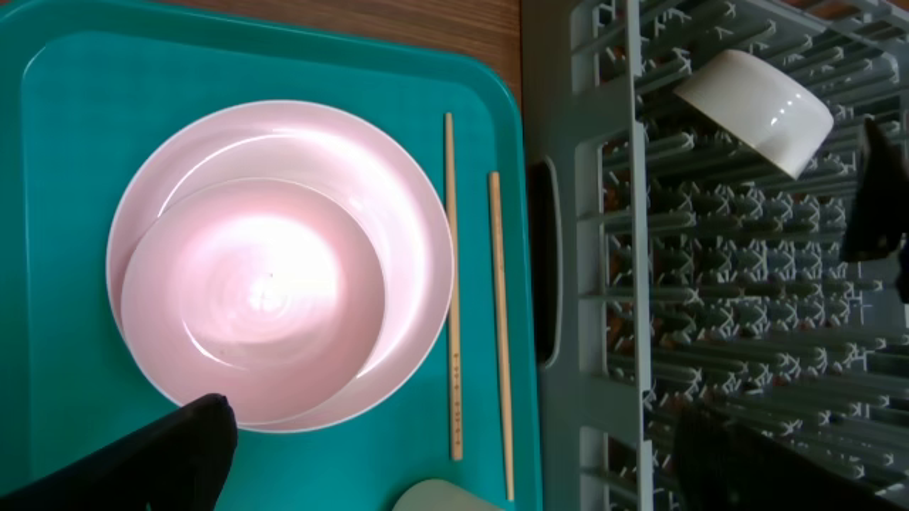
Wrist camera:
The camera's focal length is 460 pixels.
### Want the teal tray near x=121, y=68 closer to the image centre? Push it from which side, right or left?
left

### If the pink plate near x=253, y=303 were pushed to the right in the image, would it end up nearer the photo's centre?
yes

